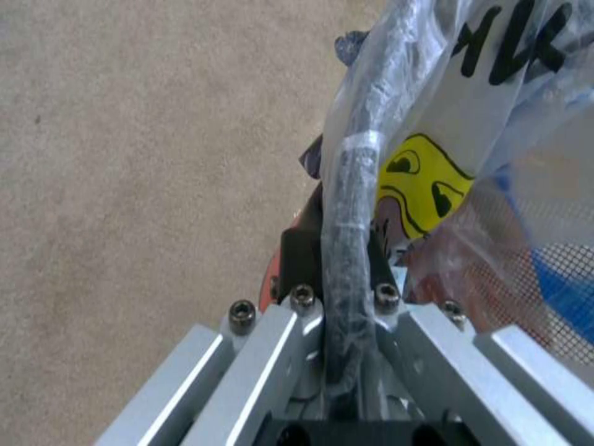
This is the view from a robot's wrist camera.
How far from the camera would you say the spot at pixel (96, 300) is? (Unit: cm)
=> Roughly 38.4 centimeters.
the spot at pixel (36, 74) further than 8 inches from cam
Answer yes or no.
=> yes
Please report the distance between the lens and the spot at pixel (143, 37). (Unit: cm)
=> Close to 53.1 centimeters.
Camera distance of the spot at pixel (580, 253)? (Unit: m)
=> Around 0.179 meters.
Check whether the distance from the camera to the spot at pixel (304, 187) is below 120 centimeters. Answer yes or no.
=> yes
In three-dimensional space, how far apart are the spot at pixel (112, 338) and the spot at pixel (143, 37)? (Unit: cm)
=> About 38.9 centimeters, straight-line.
